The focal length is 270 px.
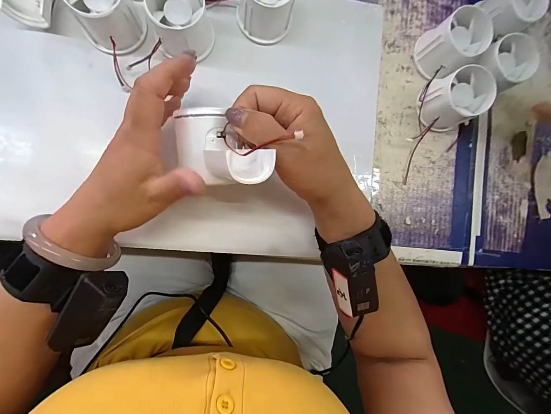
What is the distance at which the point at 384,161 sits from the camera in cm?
31.1

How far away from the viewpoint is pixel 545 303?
1.695ft

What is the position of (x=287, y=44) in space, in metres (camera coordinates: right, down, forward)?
(0.013, -0.180, 0.300)

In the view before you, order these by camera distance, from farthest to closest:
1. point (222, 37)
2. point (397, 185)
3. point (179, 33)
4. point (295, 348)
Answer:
point (295, 348) > point (397, 185) > point (222, 37) > point (179, 33)

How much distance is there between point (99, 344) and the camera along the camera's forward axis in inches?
13.20

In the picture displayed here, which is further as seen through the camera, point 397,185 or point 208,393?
point 397,185

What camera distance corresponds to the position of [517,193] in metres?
0.334

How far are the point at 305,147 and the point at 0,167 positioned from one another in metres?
0.290

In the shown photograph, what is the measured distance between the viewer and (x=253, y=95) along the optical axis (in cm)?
19.7

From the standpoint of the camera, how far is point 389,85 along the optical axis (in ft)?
1.026

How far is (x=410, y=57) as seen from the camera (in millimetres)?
316

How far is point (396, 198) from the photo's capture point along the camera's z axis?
315 millimetres

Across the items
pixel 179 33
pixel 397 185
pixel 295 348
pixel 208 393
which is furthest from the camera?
pixel 295 348

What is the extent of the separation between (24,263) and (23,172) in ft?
0.378

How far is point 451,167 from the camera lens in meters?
0.324

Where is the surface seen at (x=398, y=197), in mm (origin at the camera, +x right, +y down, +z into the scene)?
(143, -11, 315)

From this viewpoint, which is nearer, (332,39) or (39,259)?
(39,259)

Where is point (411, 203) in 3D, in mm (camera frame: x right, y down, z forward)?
(159, -4, 318)

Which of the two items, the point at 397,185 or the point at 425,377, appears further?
the point at 397,185

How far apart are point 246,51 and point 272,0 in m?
0.053

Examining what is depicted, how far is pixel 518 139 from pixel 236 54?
357 mm

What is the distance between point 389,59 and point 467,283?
69.2cm

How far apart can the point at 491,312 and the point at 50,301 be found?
788 mm
